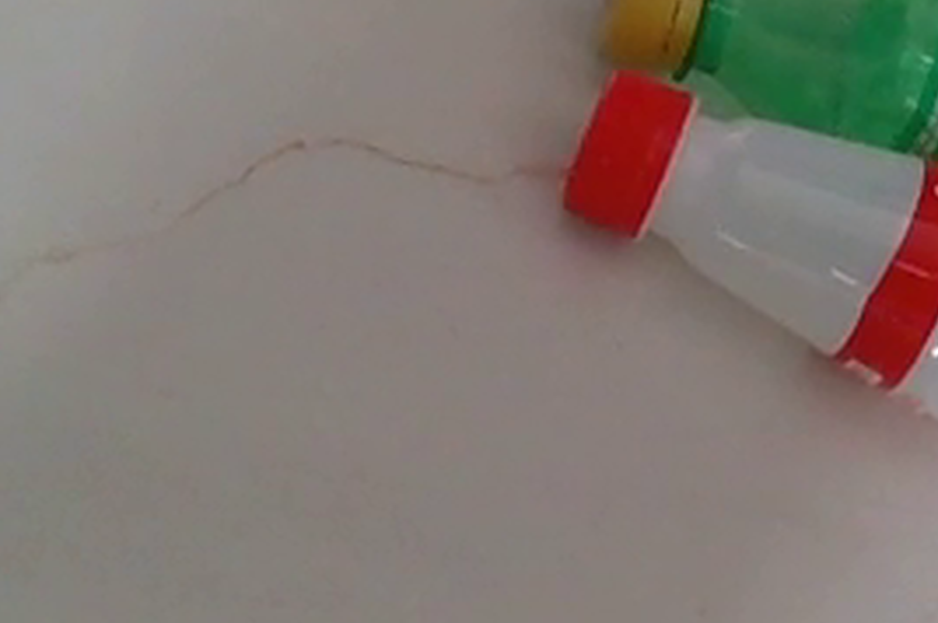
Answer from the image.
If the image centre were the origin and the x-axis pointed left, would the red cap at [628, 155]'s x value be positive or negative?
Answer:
negative
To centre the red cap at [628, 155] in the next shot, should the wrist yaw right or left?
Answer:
right
